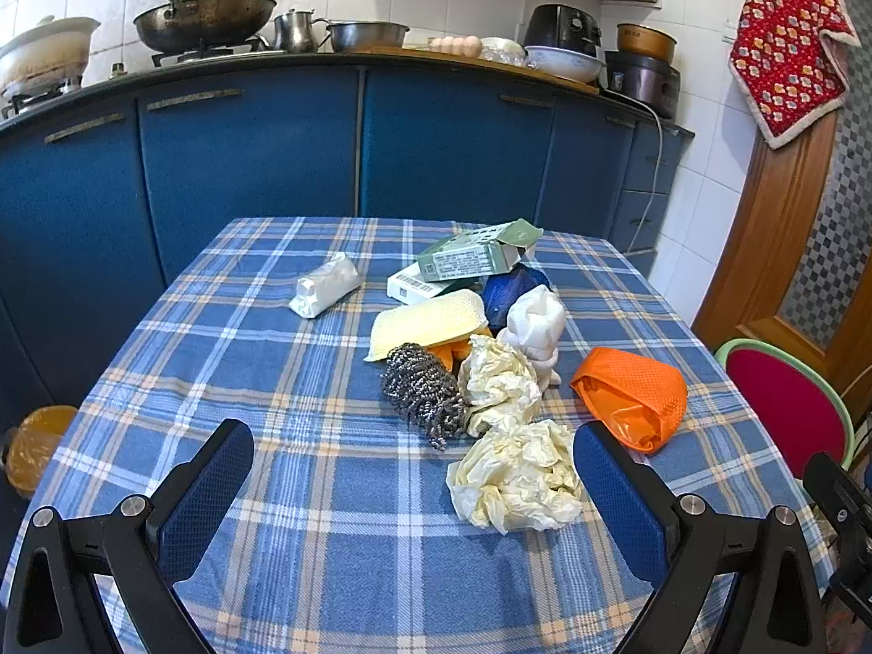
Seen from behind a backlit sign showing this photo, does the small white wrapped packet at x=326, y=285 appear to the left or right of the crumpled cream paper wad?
right

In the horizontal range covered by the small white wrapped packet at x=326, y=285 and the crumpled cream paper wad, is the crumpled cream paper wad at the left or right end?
right

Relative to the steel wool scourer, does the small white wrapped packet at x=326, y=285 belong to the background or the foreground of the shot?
the background

